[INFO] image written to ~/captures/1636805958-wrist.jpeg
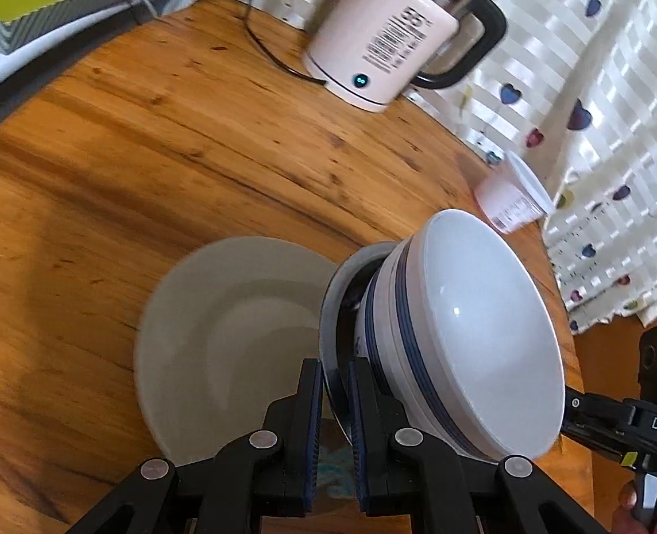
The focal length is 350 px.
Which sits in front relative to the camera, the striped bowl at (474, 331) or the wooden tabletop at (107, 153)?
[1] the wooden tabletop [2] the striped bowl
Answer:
[2] the striped bowl
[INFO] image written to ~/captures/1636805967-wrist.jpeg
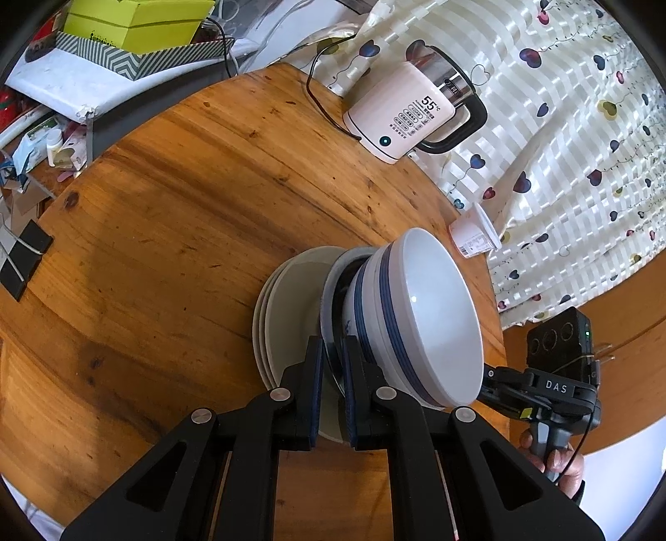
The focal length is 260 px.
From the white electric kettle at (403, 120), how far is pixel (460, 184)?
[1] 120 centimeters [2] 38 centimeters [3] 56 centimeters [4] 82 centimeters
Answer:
[2] 38 centimeters
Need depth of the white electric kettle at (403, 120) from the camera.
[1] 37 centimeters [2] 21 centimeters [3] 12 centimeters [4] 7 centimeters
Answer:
[1] 37 centimeters
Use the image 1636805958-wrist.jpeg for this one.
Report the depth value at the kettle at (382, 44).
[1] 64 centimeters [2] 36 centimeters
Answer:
[2] 36 centimeters
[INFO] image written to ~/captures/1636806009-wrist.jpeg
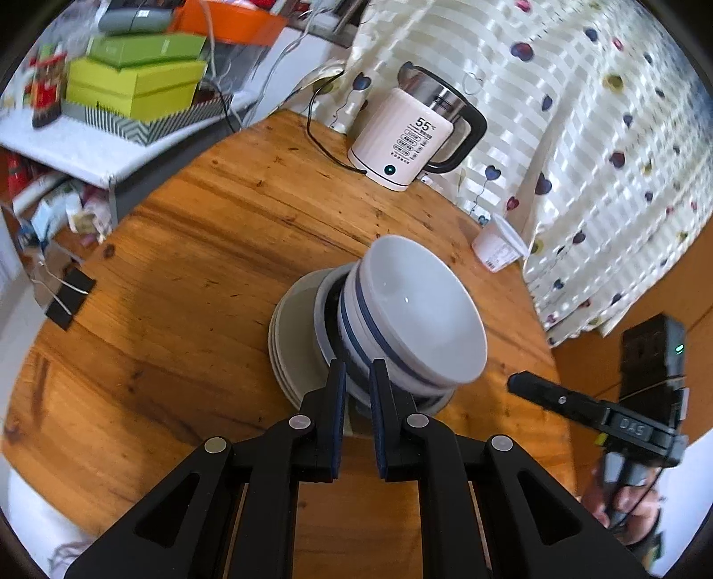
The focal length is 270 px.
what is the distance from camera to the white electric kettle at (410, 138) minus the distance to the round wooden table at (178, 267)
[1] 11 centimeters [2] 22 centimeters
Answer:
[2] 22 centimeters
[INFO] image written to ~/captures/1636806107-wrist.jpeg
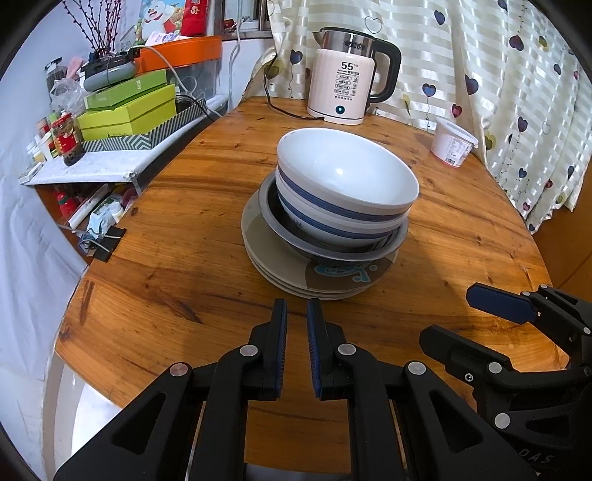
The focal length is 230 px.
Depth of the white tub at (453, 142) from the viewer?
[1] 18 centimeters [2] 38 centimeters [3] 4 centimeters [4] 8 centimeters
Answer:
[2] 38 centimeters
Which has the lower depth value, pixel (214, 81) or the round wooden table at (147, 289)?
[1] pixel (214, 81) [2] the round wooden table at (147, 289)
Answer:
[2] the round wooden table at (147, 289)
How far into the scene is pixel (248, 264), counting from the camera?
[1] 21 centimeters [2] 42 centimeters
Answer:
[1] 21 centimeters
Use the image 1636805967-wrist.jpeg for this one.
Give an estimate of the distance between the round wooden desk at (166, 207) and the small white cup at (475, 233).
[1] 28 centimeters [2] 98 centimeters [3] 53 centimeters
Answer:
[3] 53 centimeters
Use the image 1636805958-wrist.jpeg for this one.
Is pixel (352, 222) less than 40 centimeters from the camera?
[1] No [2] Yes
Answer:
[2] Yes
